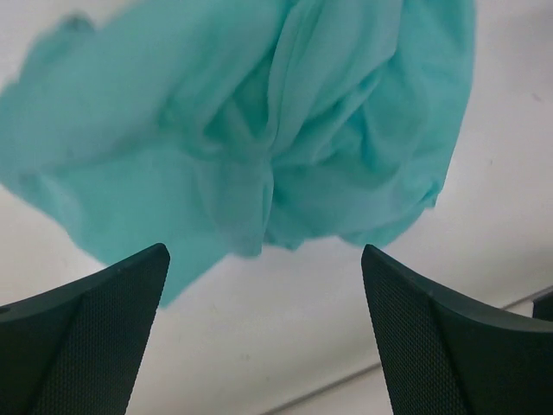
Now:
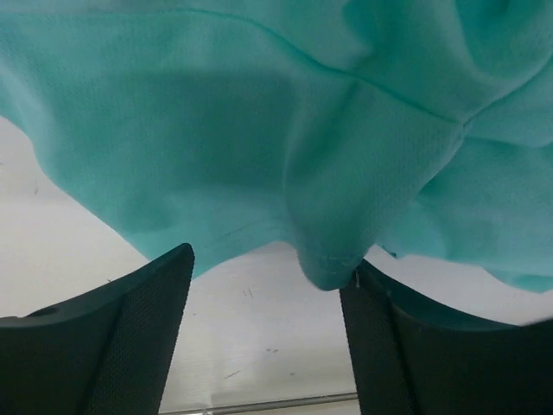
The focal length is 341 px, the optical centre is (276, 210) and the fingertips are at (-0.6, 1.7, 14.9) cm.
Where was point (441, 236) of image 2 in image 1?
[303, 224]
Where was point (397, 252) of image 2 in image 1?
[291, 245]
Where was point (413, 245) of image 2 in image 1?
[294, 235]
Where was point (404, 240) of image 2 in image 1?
[288, 234]
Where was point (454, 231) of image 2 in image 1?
[307, 218]
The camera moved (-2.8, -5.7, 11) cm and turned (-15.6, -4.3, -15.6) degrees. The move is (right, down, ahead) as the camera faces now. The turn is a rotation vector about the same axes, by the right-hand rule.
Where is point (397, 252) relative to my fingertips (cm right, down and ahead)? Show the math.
In image 1: (291, 245)
Lens distortion: small
Without the rotation = (291, 245) rotated by (15.6, 4.3, 15.6) degrees = (319, 159)
Shift in y = 159 - 252 = -93 px
Pixels from centre = 159 - 210 = -51 px
Depth = (focal length · move down - pixels from centre · move ahead) / shift = (341 · (-5.7) - (-51) · 11) / (-93) = (-1943.7 - (-561)) / (-93) = -1382.7 / (-93) = 14.9 cm
Right of the camera = (x - centre x) · depth / focal length = (397 - 276) · 14.9 / 341 = 5.3 cm
Down from the camera = (y - centre y) · depth / focal length = (252 - 210) · 14.9 / 341 = 1.8 cm
Offset = (right, down, depth) - fingertips = (5.3, 1.8, 14.9) - (-0.6, 1.7, 14.9) = (5.9, 0.1, 0.0) cm
Between the fingers? no
